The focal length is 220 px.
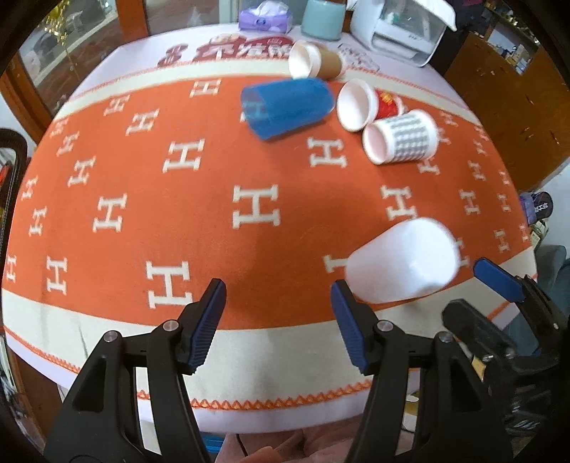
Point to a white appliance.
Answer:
(398,30)

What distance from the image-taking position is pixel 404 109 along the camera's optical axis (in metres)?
0.335

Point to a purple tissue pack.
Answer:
(265, 20)

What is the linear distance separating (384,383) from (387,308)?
17.1cm

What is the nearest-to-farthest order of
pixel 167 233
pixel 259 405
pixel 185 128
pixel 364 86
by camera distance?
pixel 259 405
pixel 167 233
pixel 364 86
pixel 185 128

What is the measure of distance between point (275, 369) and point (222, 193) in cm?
18.5

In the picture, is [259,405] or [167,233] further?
[167,233]

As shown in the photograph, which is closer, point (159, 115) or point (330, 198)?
point (330, 198)

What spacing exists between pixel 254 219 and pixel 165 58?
0.465m

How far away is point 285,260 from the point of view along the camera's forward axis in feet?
0.679

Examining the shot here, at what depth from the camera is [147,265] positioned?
0.189 meters

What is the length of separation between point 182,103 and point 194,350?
1.103ft

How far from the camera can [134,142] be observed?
243 mm

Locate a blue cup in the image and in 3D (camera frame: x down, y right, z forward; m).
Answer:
[286,106], at (-0.136, 0.008, 0.226)

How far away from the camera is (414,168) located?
0.275 metres

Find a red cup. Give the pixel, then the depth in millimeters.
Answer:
(367,105), 241 millimeters

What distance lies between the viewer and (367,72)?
377 mm

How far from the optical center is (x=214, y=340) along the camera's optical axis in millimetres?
172

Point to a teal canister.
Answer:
(322, 17)

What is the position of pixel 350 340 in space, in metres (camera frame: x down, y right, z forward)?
(0.051, 0.031, 0.084)

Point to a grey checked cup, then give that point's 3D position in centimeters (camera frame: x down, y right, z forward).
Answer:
[398,141], at (-10.0, 14.1, 22.0)

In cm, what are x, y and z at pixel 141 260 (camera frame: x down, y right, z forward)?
(3.6, -14.1, 19.0)

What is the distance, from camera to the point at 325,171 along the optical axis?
25.1 cm
